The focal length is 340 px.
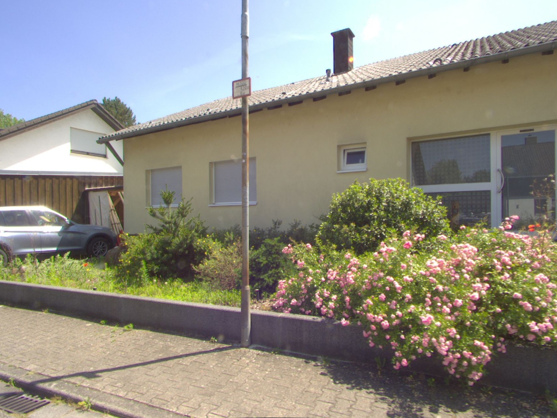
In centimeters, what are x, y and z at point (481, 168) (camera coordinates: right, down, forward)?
(401, -77, 687)

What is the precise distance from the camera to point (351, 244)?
15.0 ft

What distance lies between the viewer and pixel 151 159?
1119cm

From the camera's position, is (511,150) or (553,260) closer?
(553,260)

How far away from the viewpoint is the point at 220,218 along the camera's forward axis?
382 inches

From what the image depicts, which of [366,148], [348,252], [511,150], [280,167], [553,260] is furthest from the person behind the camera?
[280,167]

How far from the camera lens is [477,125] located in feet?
21.5

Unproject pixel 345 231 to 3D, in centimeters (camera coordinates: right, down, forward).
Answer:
(92, 30, 473)

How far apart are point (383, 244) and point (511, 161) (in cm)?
397

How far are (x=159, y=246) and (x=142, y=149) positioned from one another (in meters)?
5.36

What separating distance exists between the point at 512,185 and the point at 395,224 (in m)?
3.60

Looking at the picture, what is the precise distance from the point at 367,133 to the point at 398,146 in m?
0.73

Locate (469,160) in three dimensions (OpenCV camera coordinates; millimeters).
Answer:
(3853, -938, 6992)

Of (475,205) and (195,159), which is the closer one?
(475,205)

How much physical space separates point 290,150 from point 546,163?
5.13 m

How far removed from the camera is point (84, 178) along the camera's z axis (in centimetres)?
1375

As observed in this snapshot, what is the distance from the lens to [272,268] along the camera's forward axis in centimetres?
537

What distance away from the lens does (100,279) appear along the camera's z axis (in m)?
6.98

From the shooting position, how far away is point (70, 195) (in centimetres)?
1325

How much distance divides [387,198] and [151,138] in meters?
8.83

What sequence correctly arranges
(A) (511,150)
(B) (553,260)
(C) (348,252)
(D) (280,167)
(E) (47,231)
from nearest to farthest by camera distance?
(B) (553,260)
(C) (348,252)
(A) (511,150)
(D) (280,167)
(E) (47,231)

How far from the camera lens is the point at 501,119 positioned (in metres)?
6.36

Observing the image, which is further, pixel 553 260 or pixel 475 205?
pixel 475 205
